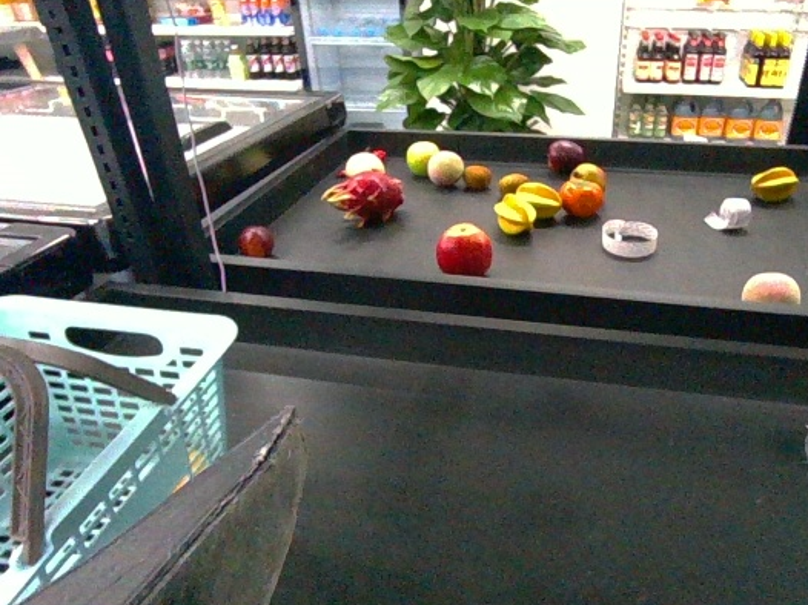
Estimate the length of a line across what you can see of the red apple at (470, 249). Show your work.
Real span: about 9.0 cm
Edges: (437, 249), (492, 249)
Span in pixels = 492 - 437 = 55 px
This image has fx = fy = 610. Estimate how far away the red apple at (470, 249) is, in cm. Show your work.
Distance from the camera = focal length * real span / span in pixels = 610 * 9.0 / 55 = 99.8 cm
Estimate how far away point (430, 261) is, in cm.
106.6
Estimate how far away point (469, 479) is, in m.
0.655
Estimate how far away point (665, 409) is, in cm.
74.4
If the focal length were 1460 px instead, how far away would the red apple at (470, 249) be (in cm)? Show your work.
Distance from the camera = focal length * real span / span in pixels = 1460 * 9.0 / 55 = 238.9 cm
